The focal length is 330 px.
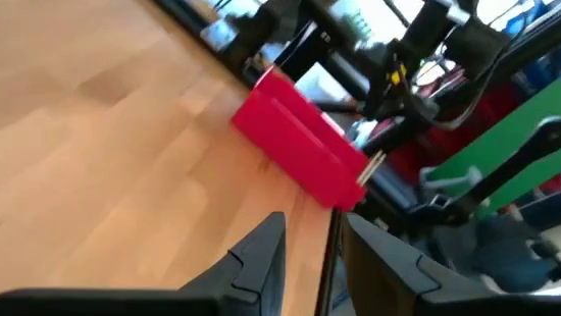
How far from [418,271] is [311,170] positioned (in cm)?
56.2

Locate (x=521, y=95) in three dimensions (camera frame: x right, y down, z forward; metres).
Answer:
(1.447, -0.375, 1.998)

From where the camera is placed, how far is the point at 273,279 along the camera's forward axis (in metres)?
0.072

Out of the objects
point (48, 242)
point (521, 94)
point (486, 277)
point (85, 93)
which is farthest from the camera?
point (521, 94)

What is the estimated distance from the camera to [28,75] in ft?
1.316

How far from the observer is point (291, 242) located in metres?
0.549

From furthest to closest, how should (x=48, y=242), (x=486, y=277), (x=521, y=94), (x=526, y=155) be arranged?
(x=521, y=94) > (x=486, y=277) > (x=526, y=155) > (x=48, y=242)

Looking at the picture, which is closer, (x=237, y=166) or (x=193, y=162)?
(x=193, y=162)

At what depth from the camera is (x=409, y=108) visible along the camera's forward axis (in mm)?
509

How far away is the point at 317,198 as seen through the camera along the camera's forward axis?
66.2cm

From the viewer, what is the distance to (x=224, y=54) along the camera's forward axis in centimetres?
70.0

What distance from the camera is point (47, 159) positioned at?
363 millimetres

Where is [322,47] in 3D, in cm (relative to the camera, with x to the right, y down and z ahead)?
(12.3, -32.2, 97.8)

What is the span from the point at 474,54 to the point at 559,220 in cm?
228.2

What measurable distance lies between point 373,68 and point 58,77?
44.5cm

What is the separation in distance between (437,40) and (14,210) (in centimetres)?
57.1

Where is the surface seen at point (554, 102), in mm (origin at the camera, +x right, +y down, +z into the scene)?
(1366, -277, 1661)

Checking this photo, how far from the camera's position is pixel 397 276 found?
6.4 cm

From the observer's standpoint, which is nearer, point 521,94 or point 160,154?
point 160,154

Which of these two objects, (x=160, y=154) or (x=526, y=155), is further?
(x=526, y=155)

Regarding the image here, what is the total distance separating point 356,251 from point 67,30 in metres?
0.556

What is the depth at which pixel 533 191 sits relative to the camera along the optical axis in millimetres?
2209

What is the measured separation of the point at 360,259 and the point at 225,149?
498 mm
